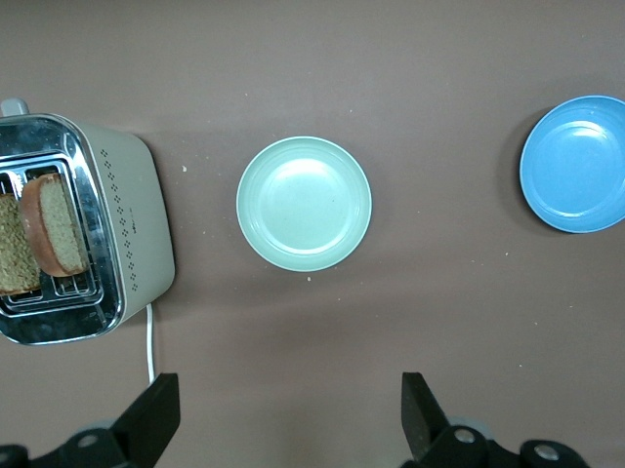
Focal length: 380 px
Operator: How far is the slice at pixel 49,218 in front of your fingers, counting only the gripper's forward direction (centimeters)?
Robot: 20.6 cm
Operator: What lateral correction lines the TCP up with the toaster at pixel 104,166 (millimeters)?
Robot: left: 225 mm
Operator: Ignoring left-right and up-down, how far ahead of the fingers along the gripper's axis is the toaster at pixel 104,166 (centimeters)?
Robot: 26.5 cm
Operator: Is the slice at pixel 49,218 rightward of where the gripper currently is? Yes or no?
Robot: no
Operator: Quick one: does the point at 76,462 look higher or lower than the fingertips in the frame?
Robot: lower
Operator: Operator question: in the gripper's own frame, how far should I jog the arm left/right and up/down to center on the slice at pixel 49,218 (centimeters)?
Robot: left: 24.9 cm, up: 6.3 cm
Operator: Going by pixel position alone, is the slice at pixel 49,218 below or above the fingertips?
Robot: above
